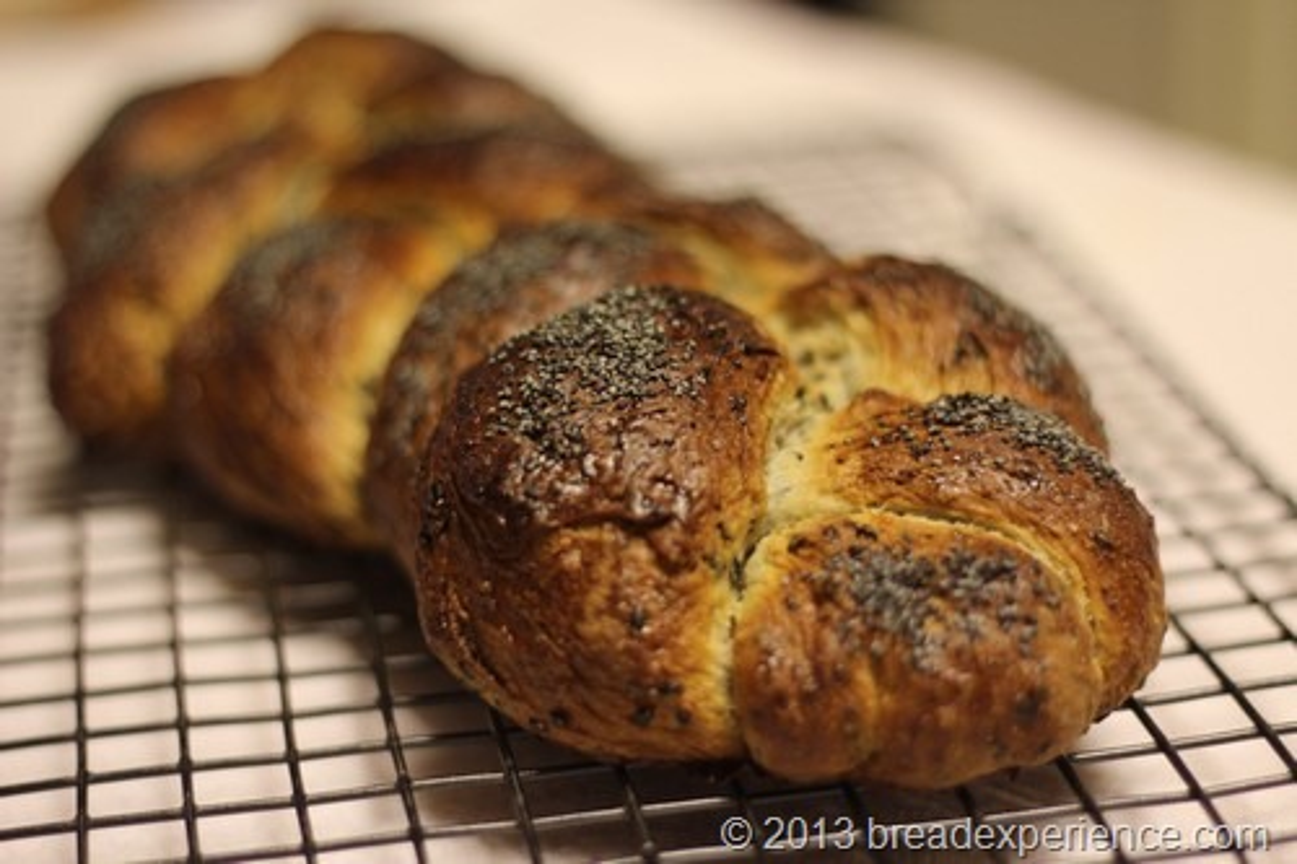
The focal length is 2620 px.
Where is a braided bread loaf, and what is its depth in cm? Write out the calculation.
Position in the image: (610, 421)
Edges: (66, 180), (1147, 670)
Apparent size = √((1147 − 66)² + (670 − 180)²) = 1187 px
True size ≈ 22.0 cm
Distance = focal length × true size / apparent size = 2620 × 22.0 / 1187 = 48.6 cm
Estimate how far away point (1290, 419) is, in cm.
62.6
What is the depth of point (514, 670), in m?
0.461
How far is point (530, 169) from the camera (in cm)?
60.1
